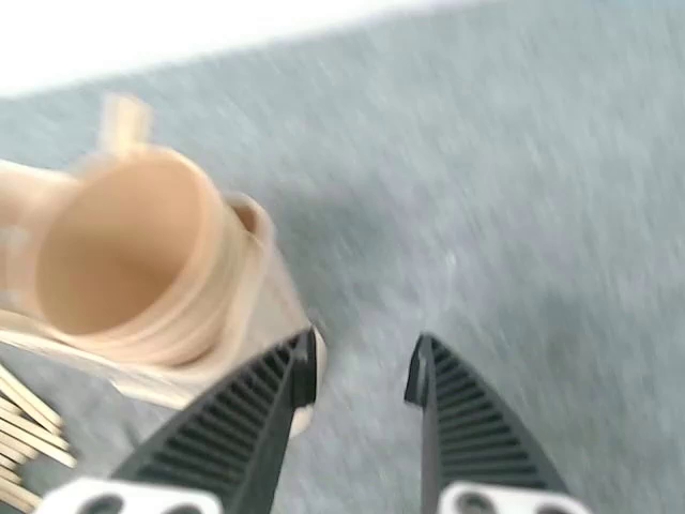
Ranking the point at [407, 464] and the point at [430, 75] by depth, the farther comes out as the point at [430, 75].
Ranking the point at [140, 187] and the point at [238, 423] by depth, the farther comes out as the point at [140, 187].
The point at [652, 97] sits 34.9 cm from the camera.
